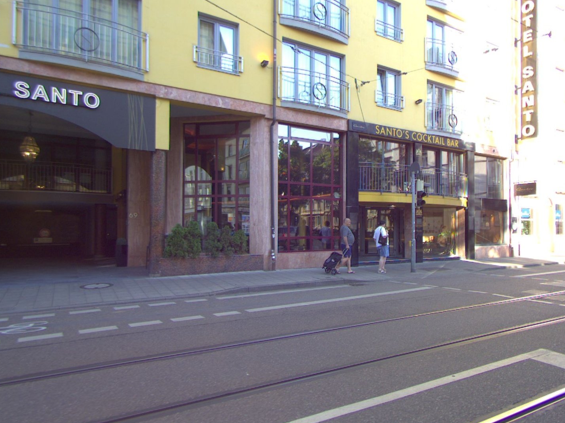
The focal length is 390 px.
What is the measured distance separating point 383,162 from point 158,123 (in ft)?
29.6

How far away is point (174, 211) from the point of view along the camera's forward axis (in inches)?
532

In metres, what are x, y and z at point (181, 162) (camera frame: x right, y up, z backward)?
(-3.52, 1.66, -13.92)

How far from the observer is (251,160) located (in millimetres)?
12902

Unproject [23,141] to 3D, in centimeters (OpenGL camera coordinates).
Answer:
(-837, 216, -1318)

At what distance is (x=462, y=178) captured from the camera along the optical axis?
58.2ft

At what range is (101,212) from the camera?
56.5 feet

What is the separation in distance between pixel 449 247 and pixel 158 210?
44.1 ft

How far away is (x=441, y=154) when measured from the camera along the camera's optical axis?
697 inches

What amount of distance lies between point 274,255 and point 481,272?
6822 mm

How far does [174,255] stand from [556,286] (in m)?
10.2

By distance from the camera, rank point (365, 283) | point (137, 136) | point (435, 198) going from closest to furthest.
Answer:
point (365, 283), point (137, 136), point (435, 198)

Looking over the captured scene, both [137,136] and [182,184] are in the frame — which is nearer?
[137,136]

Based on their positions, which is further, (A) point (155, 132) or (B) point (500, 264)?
(B) point (500, 264)

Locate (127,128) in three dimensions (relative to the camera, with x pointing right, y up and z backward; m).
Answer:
(-4.21, 2.18, -10.92)

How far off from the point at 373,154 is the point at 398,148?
151cm

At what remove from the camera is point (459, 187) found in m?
17.7

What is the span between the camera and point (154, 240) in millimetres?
11271

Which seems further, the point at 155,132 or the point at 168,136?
the point at 168,136

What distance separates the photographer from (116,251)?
14188mm

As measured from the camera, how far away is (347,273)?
11632 millimetres

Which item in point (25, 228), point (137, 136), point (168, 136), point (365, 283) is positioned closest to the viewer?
point (365, 283)

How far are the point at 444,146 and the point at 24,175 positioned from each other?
17490 millimetres
